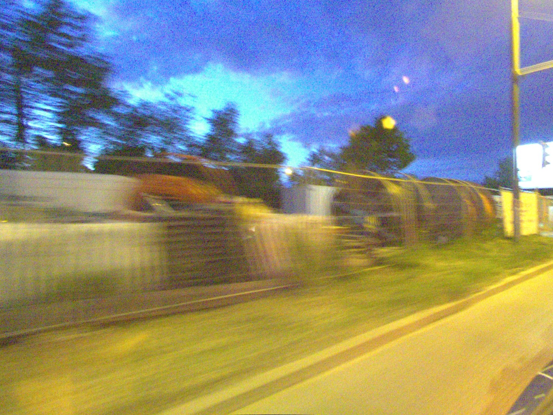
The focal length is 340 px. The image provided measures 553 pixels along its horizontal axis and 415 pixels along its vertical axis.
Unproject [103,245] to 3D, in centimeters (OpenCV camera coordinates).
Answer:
(-215, 45, 426)

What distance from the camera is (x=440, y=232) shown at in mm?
11244

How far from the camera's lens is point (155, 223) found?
4581mm

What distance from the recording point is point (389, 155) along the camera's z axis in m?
29.8

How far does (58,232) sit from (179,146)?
51.5 feet

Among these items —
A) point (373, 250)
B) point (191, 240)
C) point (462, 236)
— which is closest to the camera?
point (191, 240)

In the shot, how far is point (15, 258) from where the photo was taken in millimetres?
3764

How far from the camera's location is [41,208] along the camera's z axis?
8243mm

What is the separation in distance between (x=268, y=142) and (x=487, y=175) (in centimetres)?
4063

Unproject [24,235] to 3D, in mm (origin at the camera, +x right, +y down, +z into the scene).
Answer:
(-2772, 300, 3755)

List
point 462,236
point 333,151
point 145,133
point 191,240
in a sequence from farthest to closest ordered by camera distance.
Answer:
point 333,151 > point 145,133 > point 462,236 > point 191,240

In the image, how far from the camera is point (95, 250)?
422 cm

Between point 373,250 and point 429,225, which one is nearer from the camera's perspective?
point 373,250

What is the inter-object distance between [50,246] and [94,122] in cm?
1274

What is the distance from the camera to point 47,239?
12.7ft

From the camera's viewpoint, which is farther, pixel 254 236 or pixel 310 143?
pixel 310 143

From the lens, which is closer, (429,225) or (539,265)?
(539,265)

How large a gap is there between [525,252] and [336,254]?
17.8 feet

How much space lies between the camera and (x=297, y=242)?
5.60 meters

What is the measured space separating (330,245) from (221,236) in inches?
92.5

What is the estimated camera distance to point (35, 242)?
13.0ft

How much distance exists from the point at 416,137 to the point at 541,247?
2169 centimetres

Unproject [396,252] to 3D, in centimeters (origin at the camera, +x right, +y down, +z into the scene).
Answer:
(266, 95, 762)
